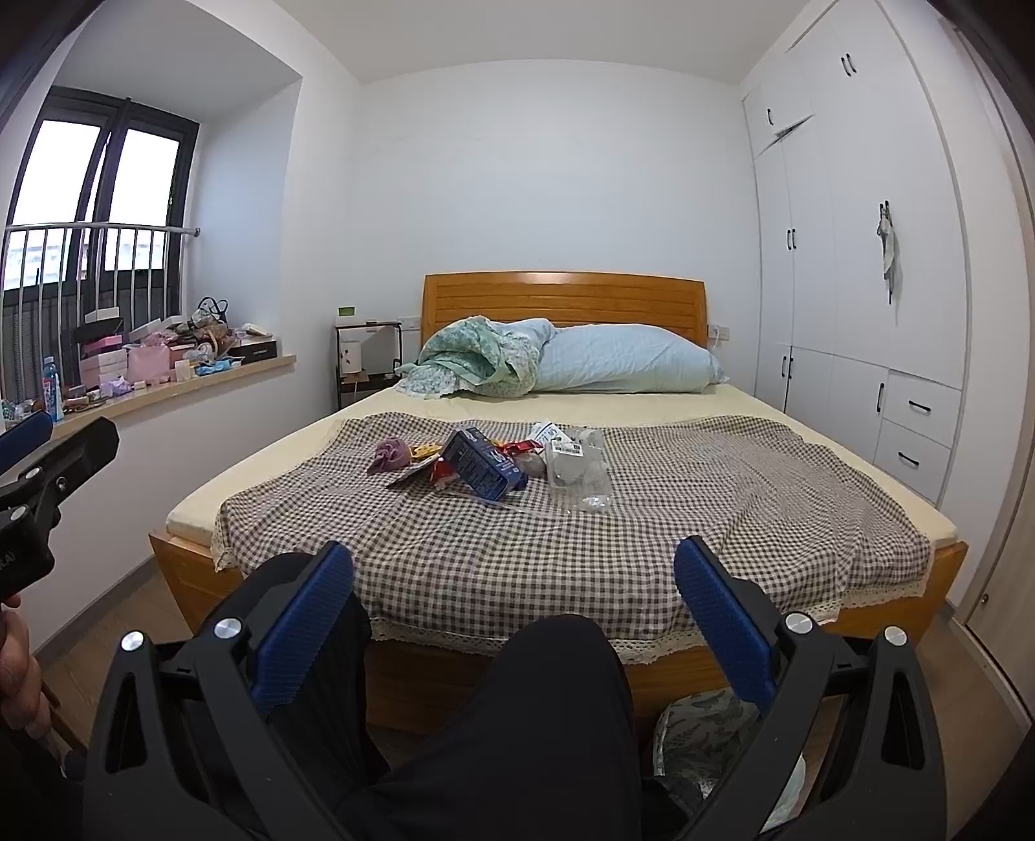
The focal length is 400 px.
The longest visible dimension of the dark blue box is 5.2 inches.
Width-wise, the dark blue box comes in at 3.0 inches.
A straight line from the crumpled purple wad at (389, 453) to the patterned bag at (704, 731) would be 33.0 inches long.
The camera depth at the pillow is 65.9 inches.
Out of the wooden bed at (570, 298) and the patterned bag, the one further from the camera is the wooden bed.
